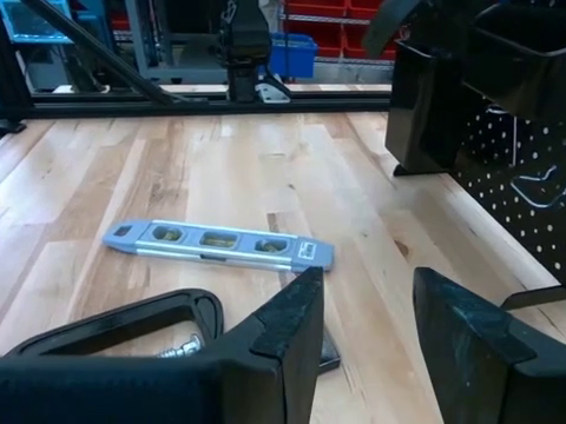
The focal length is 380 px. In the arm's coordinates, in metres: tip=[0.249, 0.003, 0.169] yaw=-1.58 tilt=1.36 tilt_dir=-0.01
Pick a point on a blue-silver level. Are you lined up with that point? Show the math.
Blue-silver level: pixel (164, 239)
Spot straight below the gripper: below the image
Offset right in the image ~ -0.175 m
Offset up in the image ~ 0.220 m
Image right, in the arm's axes = (cos(yaw), sin(yaw)) = (cos(-1.58), sin(-1.58)) = (-0.009, -1.000)
Image up, in the arm's axes = (-sin(yaw), cos(yaw)) = (1.000, -0.009)
Move = offset right * image right + offset up * image up = -0.175 * (-0.009, -1.000) + 0.220 * (1.000, -0.009) = (0.222, 0.173) m
Goal = tip + move = (0.249, 0.003) + (0.222, 0.173) = (0.471, 0.176) m
Distance to move = sqrt(0.222**2 + 0.173**2) = 0.281 m
Lined up (within 0.02 m)? 0.281 >= 0.02, so no
